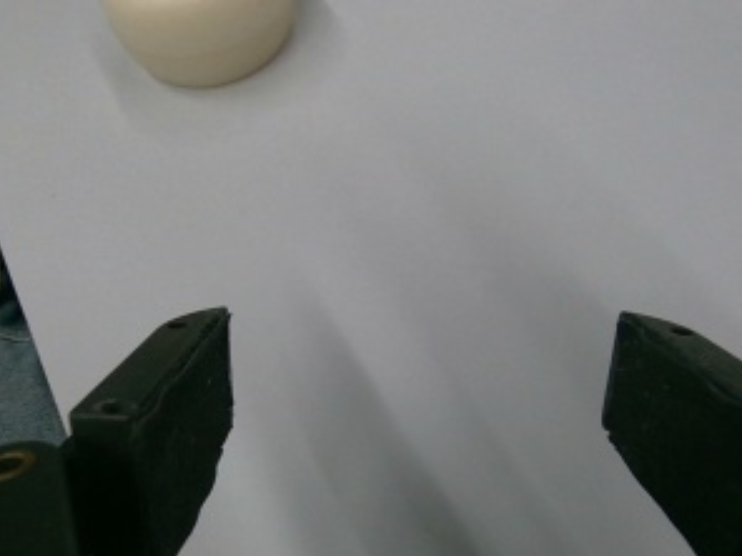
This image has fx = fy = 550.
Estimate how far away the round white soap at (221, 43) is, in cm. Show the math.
Real size ≈ 5.3 cm
Edge pixels: (124, 43), (282, 43)
Apparent size = 282 − 124 = 158 px
Distance from the camera = focal length × real size ÷ apparent size = 550 × 5.3 ÷ 158 = 18.4 cm
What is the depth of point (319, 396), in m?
0.14
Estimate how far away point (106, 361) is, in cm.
15.3
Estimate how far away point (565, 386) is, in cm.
13.6
